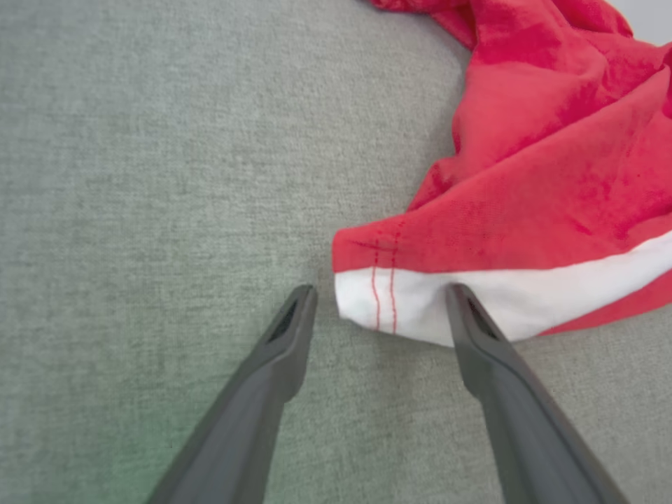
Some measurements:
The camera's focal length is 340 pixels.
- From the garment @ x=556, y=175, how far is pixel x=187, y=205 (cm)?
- Somewhere around 12.5 cm.
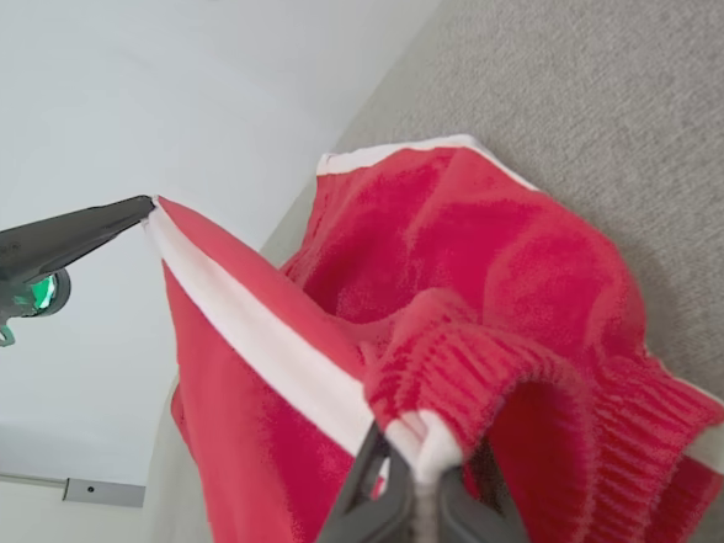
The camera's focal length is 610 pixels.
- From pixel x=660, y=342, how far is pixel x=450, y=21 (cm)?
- Somewhere around 21.5 cm.
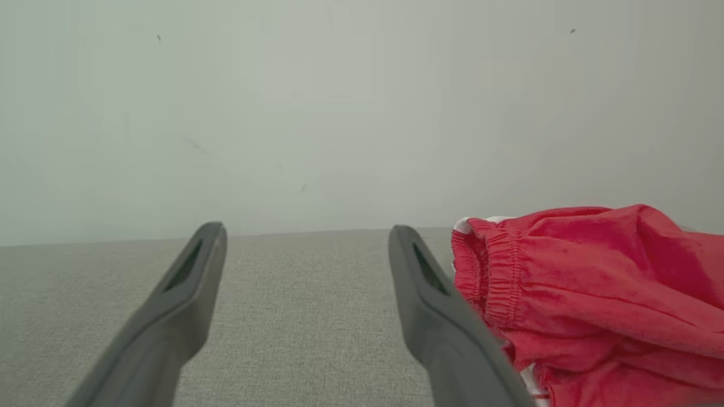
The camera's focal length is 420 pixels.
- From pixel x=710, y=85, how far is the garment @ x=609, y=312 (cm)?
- Somewhere around 50.7 cm.
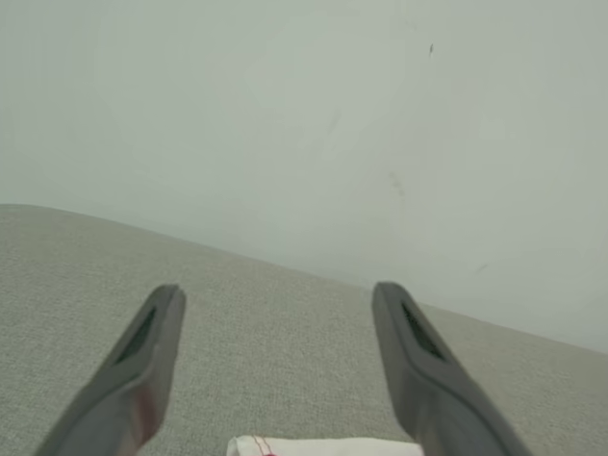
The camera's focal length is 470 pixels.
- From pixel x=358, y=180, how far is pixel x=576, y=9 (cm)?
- Somewhere around 30.0 cm.
